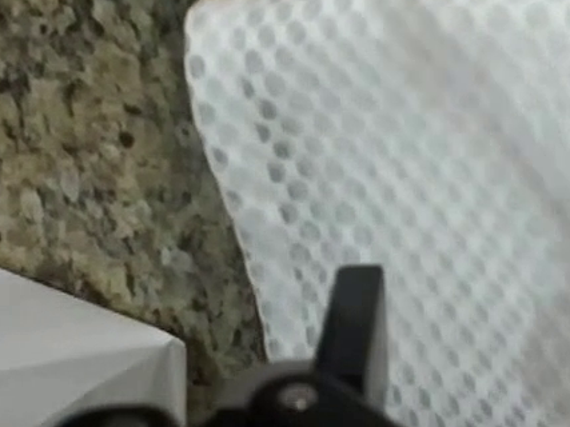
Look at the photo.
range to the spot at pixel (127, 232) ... 32.7 cm
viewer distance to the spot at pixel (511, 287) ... 18.8 cm
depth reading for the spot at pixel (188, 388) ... 33.4 cm
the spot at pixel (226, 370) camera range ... 32.2 cm
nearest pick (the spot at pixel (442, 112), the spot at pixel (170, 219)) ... the spot at pixel (442, 112)
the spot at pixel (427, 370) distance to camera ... 20.5 cm
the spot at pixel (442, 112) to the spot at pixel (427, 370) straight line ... 5.6 cm
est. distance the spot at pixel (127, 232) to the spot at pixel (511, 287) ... 16.8 cm
